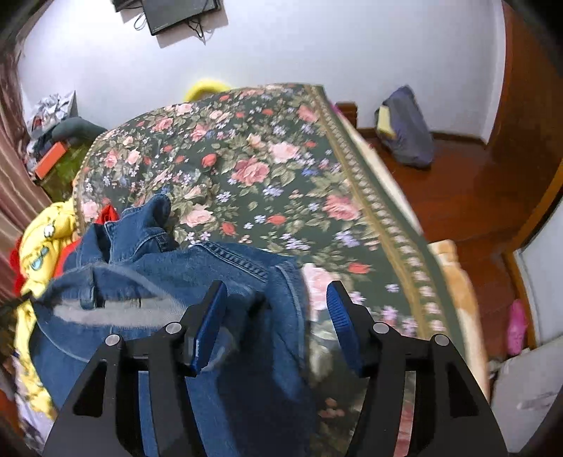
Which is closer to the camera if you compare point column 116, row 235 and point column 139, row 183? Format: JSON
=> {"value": "point column 116, row 235"}
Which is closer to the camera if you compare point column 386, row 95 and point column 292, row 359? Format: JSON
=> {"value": "point column 292, row 359"}
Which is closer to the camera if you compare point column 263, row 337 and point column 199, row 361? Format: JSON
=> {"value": "point column 199, row 361"}
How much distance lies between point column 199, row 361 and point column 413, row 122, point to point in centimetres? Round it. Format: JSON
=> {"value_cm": 132}
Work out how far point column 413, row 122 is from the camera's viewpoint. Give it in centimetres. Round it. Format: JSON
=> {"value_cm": 90}
